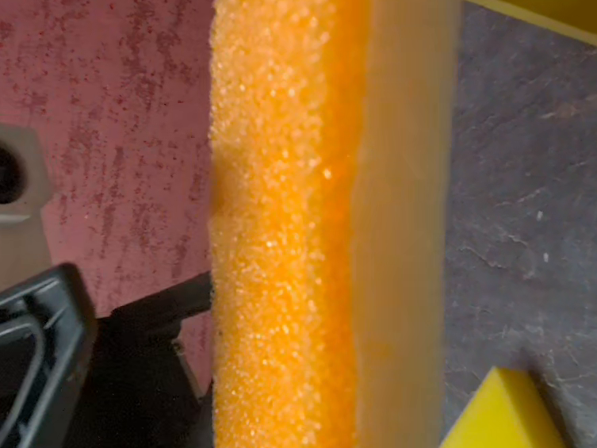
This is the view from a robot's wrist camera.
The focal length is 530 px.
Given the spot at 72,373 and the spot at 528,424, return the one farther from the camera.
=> the spot at 528,424
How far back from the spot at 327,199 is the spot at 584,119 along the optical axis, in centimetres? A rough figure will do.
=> 26 centimeters
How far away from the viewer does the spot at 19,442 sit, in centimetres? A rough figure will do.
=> 11 centimeters
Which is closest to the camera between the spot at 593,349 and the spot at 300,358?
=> the spot at 300,358
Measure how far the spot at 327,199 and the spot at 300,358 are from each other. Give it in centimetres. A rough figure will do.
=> 2 centimeters
